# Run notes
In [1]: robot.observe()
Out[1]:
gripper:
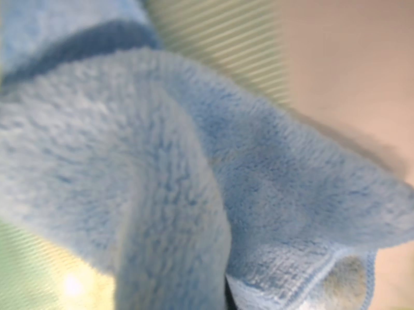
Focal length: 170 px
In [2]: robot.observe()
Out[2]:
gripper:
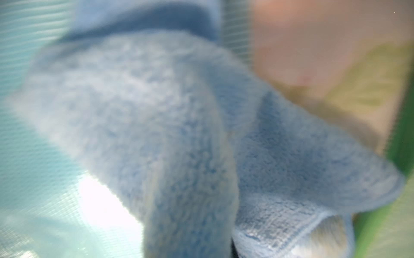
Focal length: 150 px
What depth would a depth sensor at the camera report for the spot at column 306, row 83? 3.1 inches
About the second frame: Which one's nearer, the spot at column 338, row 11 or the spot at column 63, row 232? The spot at column 338, row 11
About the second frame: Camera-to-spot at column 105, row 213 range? 4.5 inches
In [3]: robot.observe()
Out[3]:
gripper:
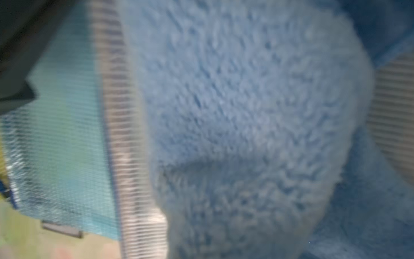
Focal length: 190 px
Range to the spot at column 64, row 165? 5.5 inches
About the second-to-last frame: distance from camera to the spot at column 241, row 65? 3.1 inches
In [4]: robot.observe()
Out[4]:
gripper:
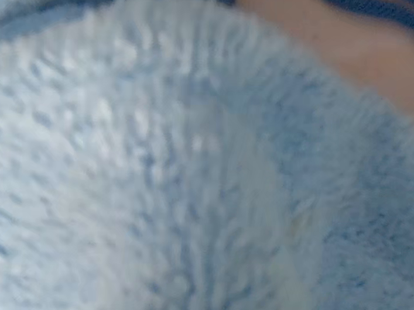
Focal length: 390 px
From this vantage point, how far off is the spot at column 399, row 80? 4.0 inches
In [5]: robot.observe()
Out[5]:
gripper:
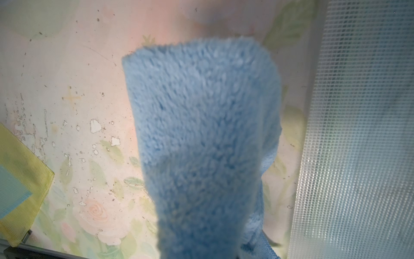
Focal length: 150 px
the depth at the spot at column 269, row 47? 5.6 inches
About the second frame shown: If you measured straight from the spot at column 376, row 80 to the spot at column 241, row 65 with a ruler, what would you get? 2.9 inches
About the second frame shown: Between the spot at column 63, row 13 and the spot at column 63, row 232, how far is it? 6.0 inches
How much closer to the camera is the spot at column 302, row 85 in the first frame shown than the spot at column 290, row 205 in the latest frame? 3.7 inches
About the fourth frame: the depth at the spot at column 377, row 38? 4.1 inches
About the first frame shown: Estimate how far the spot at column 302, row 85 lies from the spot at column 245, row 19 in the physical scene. 1.4 inches
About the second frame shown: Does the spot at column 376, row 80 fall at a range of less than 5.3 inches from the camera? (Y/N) Y
